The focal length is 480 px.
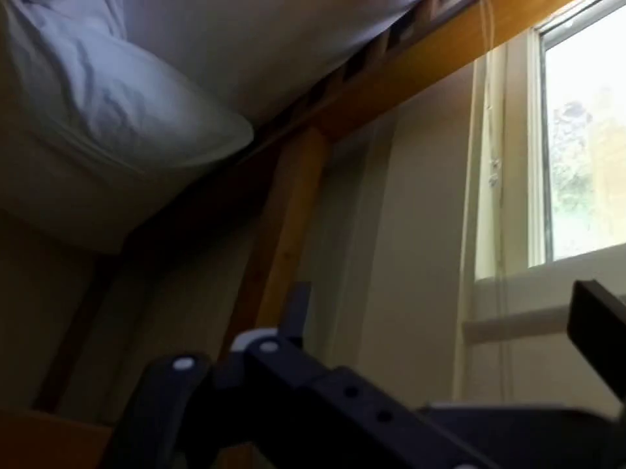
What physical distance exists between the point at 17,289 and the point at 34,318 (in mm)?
94

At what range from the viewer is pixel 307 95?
81.8 cm

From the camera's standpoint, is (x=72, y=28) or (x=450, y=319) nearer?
(x=450, y=319)

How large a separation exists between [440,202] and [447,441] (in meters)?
0.56

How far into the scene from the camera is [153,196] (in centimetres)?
99.3

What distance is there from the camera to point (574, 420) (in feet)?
0.29

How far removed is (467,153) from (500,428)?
0.56 metres

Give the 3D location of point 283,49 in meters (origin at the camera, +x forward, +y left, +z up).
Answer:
(0.754, 0.045, 0.289)

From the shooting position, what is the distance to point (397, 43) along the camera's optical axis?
64.1 centimetres

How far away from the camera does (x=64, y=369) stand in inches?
56.15

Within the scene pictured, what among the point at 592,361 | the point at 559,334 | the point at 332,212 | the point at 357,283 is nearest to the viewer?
the point at 592,361

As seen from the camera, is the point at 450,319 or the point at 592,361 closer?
the point at 592,361

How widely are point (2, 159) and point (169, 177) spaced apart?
0.32m

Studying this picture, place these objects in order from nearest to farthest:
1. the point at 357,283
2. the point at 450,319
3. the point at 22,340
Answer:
the point at 450,319 < the point at 357,283 < the point at 22,340

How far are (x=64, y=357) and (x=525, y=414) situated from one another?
158.6cm

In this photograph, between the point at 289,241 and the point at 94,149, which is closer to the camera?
the point at 289,241

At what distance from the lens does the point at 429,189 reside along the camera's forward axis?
0.64m

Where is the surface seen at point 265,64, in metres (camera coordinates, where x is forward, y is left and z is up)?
(0.789, 0.076, 0.276)

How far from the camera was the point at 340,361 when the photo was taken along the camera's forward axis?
0.61 meters

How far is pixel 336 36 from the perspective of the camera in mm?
711

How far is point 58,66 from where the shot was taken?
777 mm

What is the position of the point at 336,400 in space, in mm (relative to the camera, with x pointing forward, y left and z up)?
(88, -4, -31)

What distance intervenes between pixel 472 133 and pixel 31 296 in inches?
52.63
